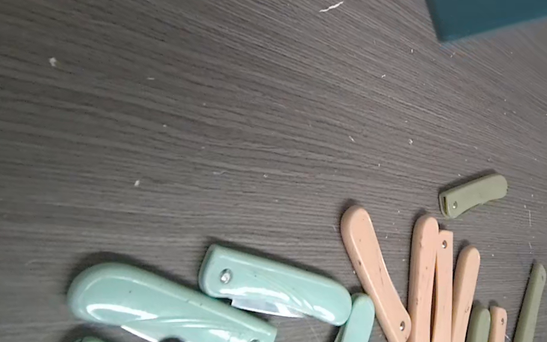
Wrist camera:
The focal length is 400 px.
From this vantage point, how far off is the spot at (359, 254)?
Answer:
261 mm
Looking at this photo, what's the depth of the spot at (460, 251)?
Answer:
332 mm
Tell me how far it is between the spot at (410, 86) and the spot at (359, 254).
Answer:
136 mm
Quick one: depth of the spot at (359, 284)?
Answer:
272 mm
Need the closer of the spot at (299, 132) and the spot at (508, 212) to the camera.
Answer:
The spot at (299, 132)
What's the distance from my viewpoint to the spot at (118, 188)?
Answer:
203 mm
